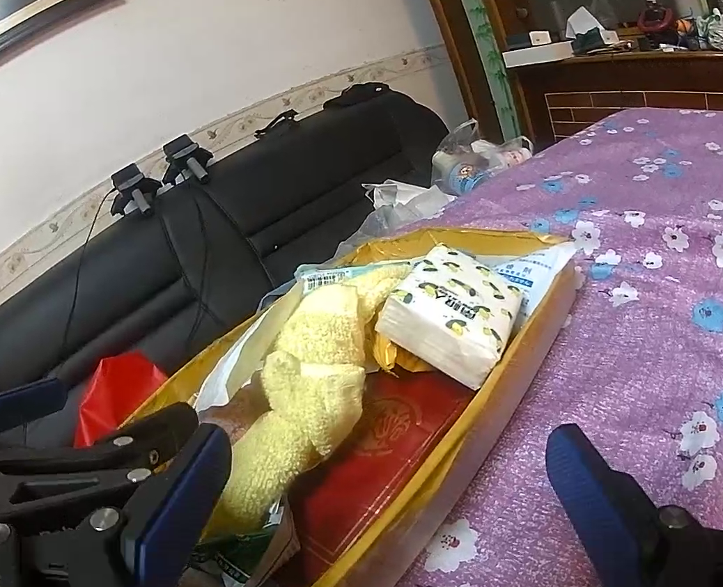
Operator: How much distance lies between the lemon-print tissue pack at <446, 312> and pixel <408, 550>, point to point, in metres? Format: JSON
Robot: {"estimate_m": 0.101}
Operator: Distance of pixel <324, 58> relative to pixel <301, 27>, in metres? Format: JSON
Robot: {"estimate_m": 0.157}
